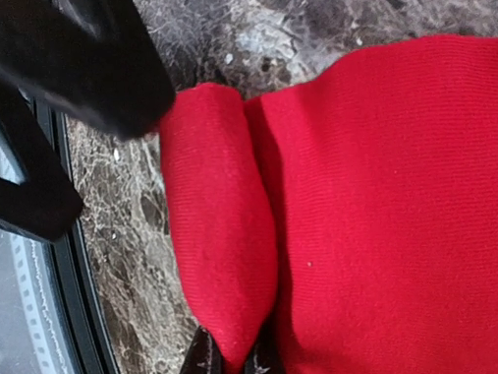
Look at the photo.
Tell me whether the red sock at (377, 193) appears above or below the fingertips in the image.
above
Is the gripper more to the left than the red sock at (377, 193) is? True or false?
true
